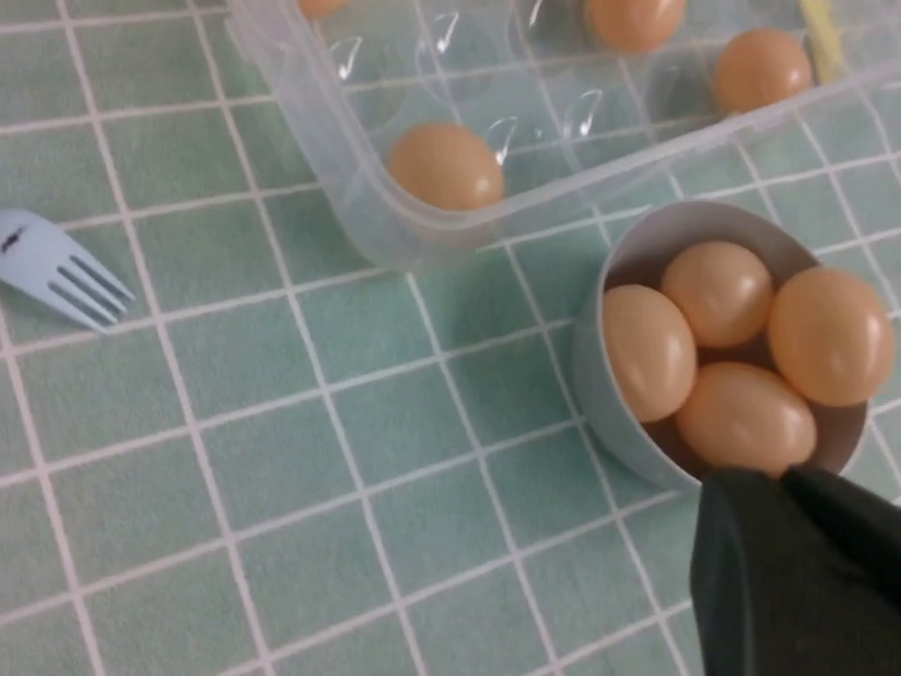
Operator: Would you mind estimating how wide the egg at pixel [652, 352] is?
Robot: My estimate is 33 mm.
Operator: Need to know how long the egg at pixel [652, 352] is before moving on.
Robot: close to 50 mm
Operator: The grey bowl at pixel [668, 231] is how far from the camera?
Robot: Roughly 335 mm from the viewpoint.
